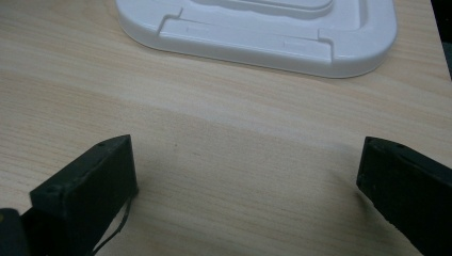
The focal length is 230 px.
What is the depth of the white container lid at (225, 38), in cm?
12.9
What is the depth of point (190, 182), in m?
0.098
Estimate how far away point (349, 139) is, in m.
0.110
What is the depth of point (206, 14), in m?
0.139
